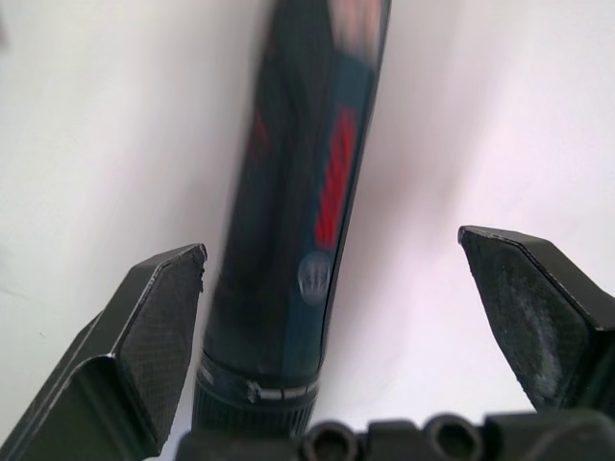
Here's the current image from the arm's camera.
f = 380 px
Q: Find the depth of pixel (293, 109). Use inches. Leave out the unit.
A: 3.7
Q: Tell which is farther away: pixel (406, 176) or pixel (289, 69).
A: pixel (406, 176)
Q: Need depth of pixel (548, 204) from the camera. Use inches. Leave out the unit.
A: 4.9
Q: What is the depth value of pixel (319, 262), in inches? Leave out the unit.
A: 3.9
